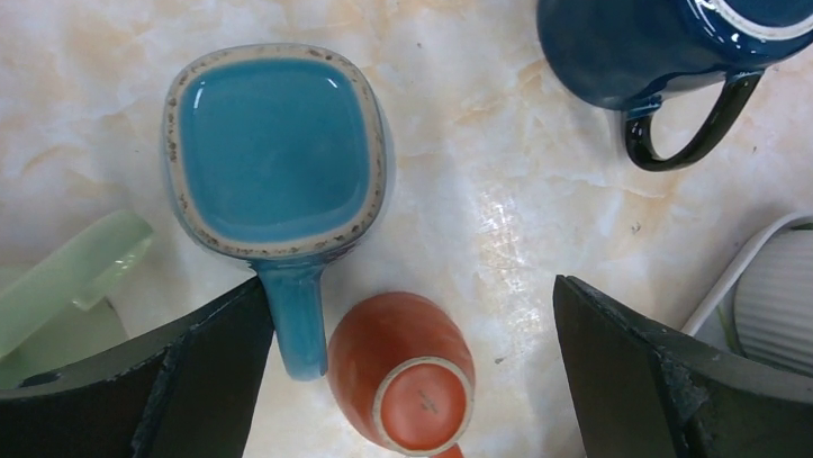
After a horizontal flip of the picture, would the pale green mug at <23, 321> sit further to the right or left than the navy mug at <662, 24>?
Answer: right
If someone viewed this photo upside down, would the pale green mug at <23, 321> look higher than the navy mug at <662, 24> to them?
Answer: yes
In a mirror-image copy of this picture, where would the blue mug at <274, 127> be relative to the navy mug at <662, 24>: right or left?
Answer: right
A guess about which side of the pale green mug at <23, 321> the blue mug at <274, 127> is on turned out incorrect. Which side was guessed, left or right?
Answer: left
If a flash went off at the camera, which object would its light reach first, the blue mug at <274, 127> or the navy mug at <662, 24>?
Answer: the blue mug
